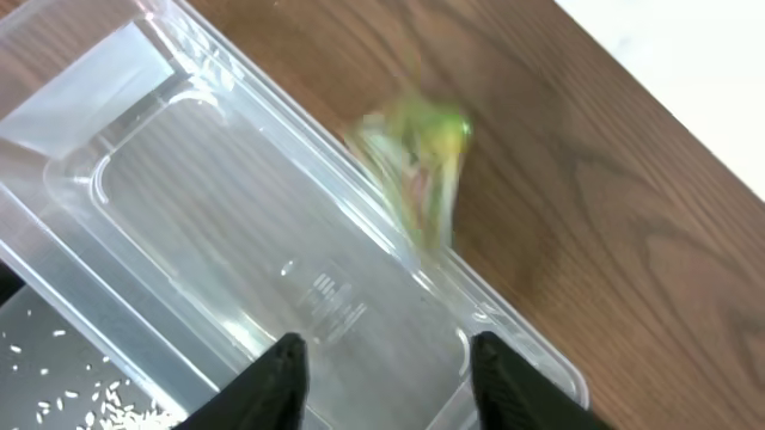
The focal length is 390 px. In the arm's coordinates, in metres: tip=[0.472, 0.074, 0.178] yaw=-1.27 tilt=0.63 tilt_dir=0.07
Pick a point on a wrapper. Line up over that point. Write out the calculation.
Wrapper: pixel (411, 167)
Spot straight below the gripper: (343, 302)
Gap right in the image ≈ 0.050 m
Gap up in the image ≈ 0.100 m
Image right, in the arm's axes = (cos(yaw), sin(yaw)) = (cos(-1.27), sin(-1.27)) = (0.296, -0.955)
Image up, in the arm's axes = (-sin(yaw), cos(yaw)) = (0.955, 0.296)
Move = gap right · image right + gap up · image up = 0.050 · (0.296, -0.955) + 0.100 · (0.955, 0.296) = (0.110, -0.018) m
Target = tip + move = (0.472, 0.074) + (0.110, -0.018) = (0.582, 0.056) m
Length of the move = √(0.110² + (-0.018)²) = 0.111 m
Lined up already (within 0.02 m)? 0.111 ≥ 0.02, so no
